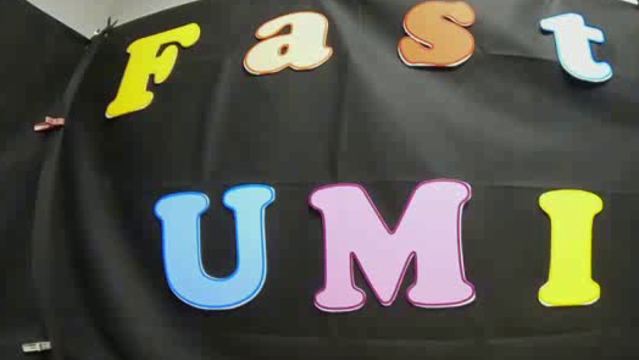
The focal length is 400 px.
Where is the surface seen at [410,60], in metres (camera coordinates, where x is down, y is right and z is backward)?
(-0.359, 0.208, -0.967)

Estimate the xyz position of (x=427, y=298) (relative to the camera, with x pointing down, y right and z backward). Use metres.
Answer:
(0.294, 0.230, -0.794)

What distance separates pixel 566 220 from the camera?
2.632 feet

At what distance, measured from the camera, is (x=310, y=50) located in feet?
3.325

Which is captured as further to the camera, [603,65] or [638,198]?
[603,65]

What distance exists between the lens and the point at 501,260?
2.614 ft

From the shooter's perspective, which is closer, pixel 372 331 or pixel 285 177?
pixel 372 331

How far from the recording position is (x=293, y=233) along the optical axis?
2.902ft

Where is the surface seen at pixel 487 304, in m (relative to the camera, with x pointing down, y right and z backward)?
(0.316, 0.368, -0.772)

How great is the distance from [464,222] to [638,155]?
0.603 metres

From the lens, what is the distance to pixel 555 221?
2.637ft

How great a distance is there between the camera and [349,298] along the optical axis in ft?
2.697

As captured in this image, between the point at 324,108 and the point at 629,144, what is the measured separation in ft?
2.811

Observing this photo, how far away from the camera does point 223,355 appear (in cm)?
83.8

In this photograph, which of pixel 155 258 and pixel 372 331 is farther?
pixel 155 258

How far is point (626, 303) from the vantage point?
2.342 feet

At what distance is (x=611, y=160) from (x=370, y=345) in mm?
848

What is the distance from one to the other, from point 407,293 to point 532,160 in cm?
48.3

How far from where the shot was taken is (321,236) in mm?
874

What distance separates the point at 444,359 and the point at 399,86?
2.457 ft

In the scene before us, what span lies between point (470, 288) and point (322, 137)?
53.1 centimetres
